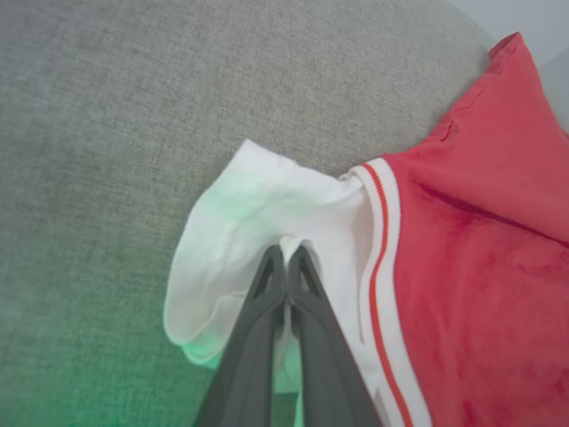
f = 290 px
Input: From the camera's point of view, which is nearer: the garment at (x=494, y=238) or the surface at (x=181, y=59)? Answer in JSON.
Output: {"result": "surface at (x=181, y=59)"}
Input: In this picture, how far from the camera is the surface at (x=0, y=126) in meters? Answer in JSON.
Output: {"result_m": 0.085}
Input: The surface at (x=330, y=369) is it farther from camera than the surface at (x=28, y=24)? Answer in JSON.
Output: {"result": false}
Input: Depth estimate for the surface at (x=106, y=297), please. [meters] Answer in JSON.
Output: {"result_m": 0.085}
Input: What's the distance from my viewpoint to the surface at (x=26, y=410) in meters? Answer in JSON.
Output: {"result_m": 0.073}
Input: What distance separates the surface at (x=26, y=410) from the garment at (x=494, y=238) in meters? Answer in JSON.
Output: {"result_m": 0.208}
